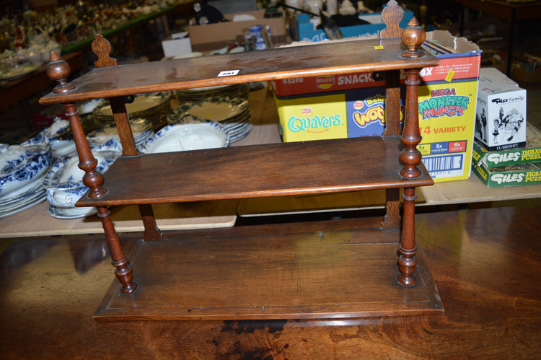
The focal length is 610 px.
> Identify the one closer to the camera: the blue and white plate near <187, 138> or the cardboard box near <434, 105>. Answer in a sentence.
When the blue and white plate near <187, 138> and the cardboard box near <434, 105> are compared by distance to the camera, the closer is the cardboard box.
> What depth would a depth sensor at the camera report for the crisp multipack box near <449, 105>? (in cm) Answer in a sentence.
Along the camera's viewing axis, the crisp multipack box near <449, 105> is 111.1 centimetres out.
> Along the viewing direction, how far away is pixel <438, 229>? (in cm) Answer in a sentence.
The distance between the lens and pixel <438, 229> is 115.6 centimetres.
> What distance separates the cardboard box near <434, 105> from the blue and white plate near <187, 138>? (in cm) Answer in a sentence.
The distance separating the cardboard box near <434, 105> and the blue and white plate near <187, 138> is roughly 51.9 centimetres.
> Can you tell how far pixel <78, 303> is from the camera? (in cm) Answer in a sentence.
As far as I can tell, pixel <78, 303> is 109.3 centimetres from the camera.
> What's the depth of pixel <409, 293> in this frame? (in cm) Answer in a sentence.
The photo places pixel <409, 293> at a depth of 99.9 centimetres.
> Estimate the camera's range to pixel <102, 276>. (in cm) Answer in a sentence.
Pixel <102, 276> sits 115.2 centimetres from the camera.
